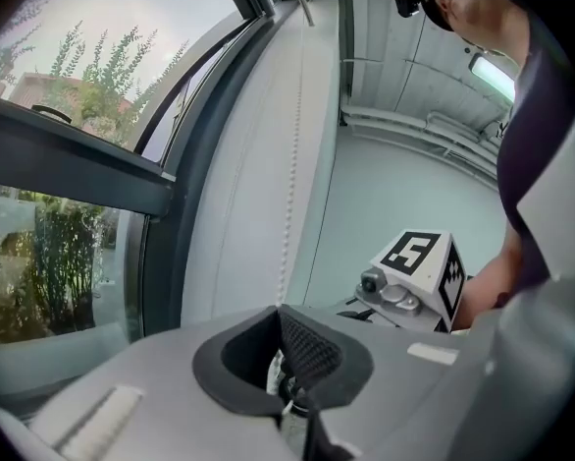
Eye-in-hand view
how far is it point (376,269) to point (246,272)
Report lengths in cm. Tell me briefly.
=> Around 19.7 cm.
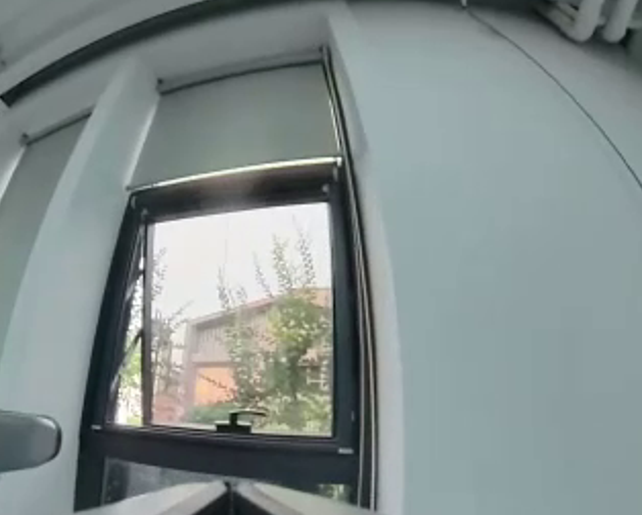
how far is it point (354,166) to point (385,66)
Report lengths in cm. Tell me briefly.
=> Around 30.6 cm.
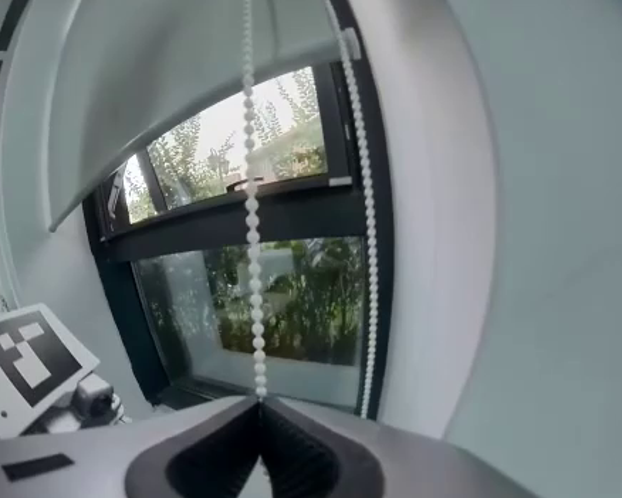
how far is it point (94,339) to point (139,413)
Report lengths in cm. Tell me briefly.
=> Around 34.1 cm.
